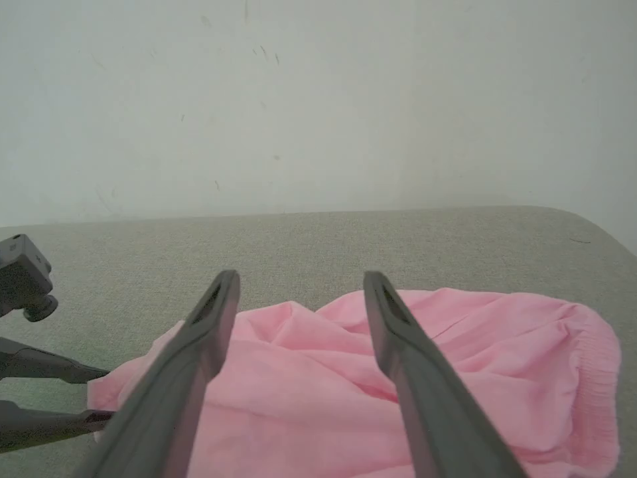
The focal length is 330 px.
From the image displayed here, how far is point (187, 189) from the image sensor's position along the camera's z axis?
0.639m

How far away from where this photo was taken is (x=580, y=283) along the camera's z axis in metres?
0.312

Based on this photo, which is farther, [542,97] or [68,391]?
[542,97]

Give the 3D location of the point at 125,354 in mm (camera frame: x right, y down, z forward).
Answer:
(-160, 95, 257)

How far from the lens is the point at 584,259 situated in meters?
0.347

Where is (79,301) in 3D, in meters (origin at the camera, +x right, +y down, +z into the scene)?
(-0.247, 0.064, 0.320)

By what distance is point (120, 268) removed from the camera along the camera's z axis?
14.53 inches

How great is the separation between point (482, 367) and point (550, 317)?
0.177 feet

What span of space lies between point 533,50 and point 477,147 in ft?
0.463

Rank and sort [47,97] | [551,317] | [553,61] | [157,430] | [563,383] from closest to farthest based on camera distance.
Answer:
1. [157,430]
2. [563,383]
3. [551,317]
4. [553,61]
5. [47,97]

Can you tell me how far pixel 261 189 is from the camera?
2.041 ft

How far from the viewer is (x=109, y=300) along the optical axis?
0.318 metres

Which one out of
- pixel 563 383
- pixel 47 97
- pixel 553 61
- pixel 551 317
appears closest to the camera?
pixel 563 383

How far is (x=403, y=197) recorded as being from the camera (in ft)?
1.971

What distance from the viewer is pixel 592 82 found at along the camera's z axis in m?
0.482

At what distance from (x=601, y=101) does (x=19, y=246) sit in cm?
69.2

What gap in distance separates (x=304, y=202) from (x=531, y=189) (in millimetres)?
392

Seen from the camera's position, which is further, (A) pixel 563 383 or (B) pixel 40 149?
(B) pixel 40 149

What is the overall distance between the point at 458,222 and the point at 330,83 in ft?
0.930

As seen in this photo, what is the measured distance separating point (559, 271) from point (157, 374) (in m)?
0.378

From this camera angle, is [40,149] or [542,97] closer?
[542,97]

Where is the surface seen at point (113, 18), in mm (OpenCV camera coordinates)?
(-312, -334, 496)

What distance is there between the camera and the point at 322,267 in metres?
0.345
